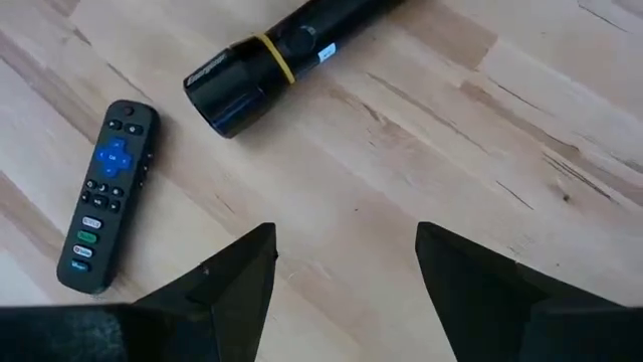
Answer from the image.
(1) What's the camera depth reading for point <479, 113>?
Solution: The distance from the camera to point <479, 113> is 21.6 centimeters.
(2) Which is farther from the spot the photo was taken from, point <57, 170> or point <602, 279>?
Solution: Between point <57, 170> and point <602, 279>, the one lying at greater depth is point <57, 170>.
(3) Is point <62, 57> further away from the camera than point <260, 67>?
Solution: Yes.
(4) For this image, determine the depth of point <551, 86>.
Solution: Relative to the camera, point <551, 86> sits at a depth of 21.1 centimeters.
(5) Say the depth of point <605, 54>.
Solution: The depth of point <605, 54> is 20.9 centimeters.
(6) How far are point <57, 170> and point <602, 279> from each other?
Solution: Going straight from point <57, 170> to point <602, 279> covers 39.4 centimeters.
